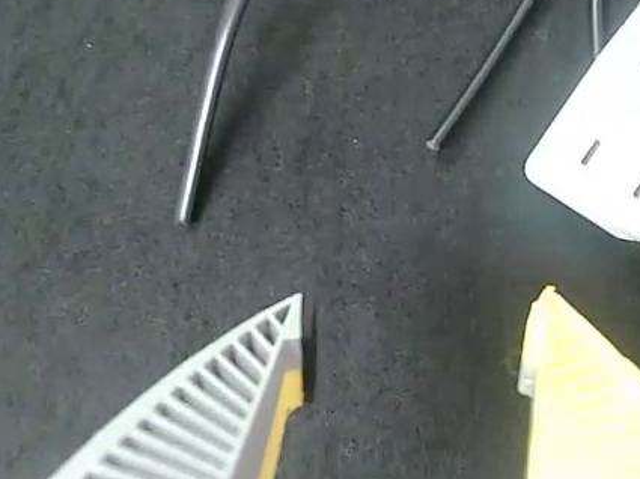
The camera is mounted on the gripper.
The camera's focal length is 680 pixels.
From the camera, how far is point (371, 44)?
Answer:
It's roughly 169 mm from the lens.
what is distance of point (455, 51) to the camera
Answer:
Estimated at 165 mm.
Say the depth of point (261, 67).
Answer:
Approximately 174 mm.
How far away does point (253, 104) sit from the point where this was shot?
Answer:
Somewhere near 174 mm.
